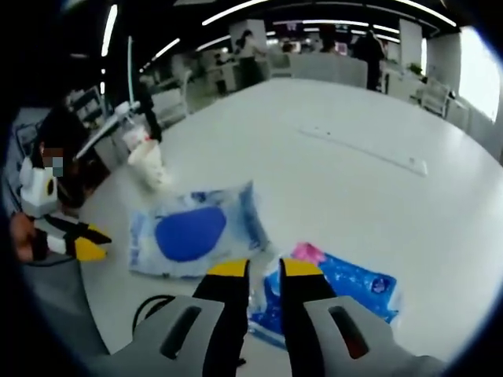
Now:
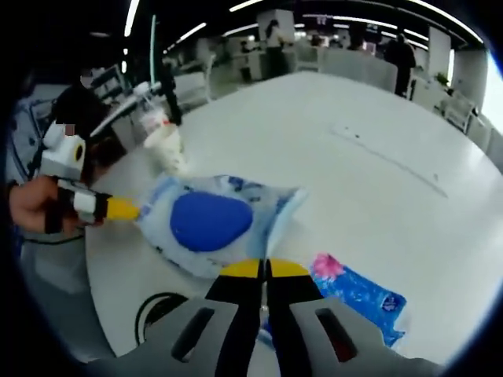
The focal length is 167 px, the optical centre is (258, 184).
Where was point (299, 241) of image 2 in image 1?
[278, 235]
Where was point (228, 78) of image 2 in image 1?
[204, 92]
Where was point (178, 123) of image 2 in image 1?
[159, 140]
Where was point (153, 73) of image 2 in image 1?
[132, 93]
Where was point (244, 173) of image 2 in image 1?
[222, 179]
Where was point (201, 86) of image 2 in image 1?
[178, 102]
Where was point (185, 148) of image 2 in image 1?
[166, 162]
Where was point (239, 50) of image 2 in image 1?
[213, 63]
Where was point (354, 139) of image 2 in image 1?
[326, 136]
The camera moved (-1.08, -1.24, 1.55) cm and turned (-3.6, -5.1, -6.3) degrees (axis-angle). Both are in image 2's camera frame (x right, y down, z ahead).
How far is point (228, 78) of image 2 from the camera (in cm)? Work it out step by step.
In image 1: (204, 92)
Lens distortion: too large to triangulate
Depth by eye ≈ 380.9 cm
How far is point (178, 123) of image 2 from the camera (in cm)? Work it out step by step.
In image 1: (159, 140)
Lens distortion: too large to triangulate
Depth by eye ≈ 43.6 cm
